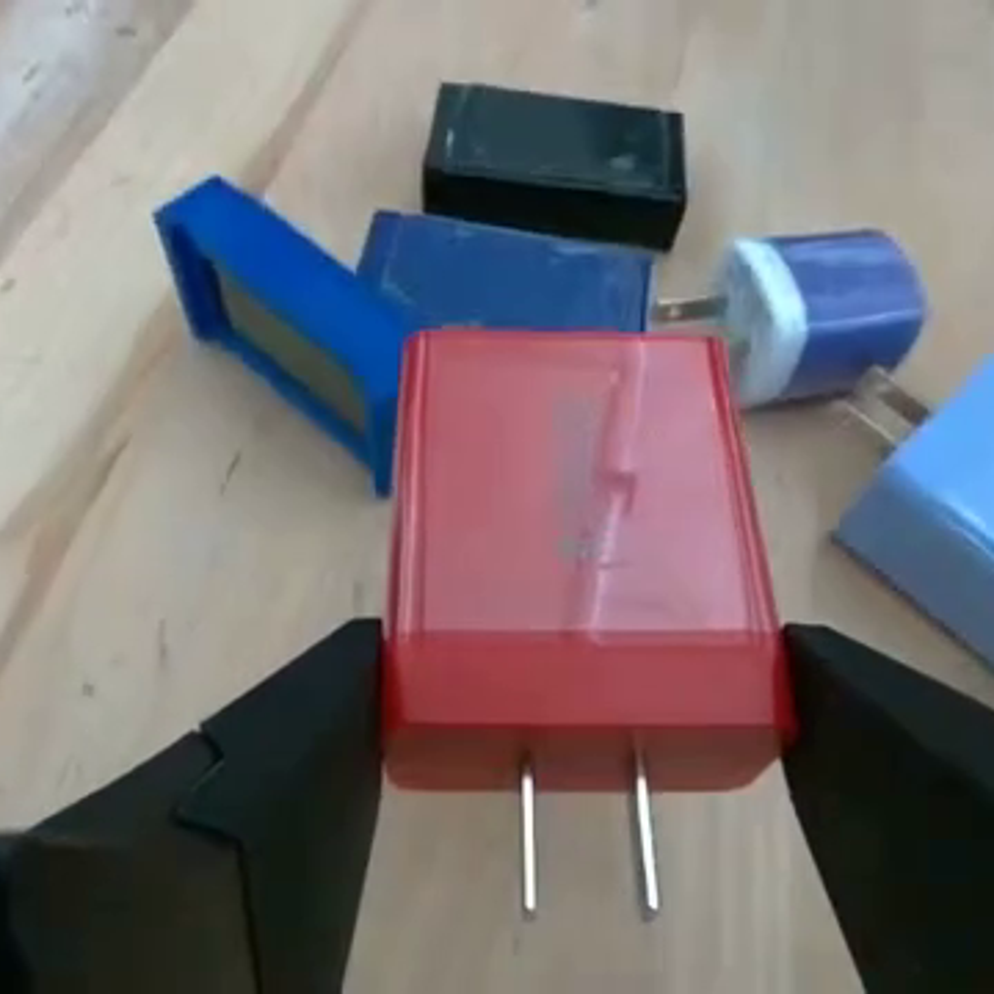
> Which one is more distant from the lens: the red plug-shaped block or the blue round plug?
A: the blue round plug
B: the red plug-shaped block
A
> Give me the width of the blue round plug, please.
A: 14.8 centimetres
B: 9.6 centimetres
C: 4.0 centimetres
D: 6.2 centimetres
C
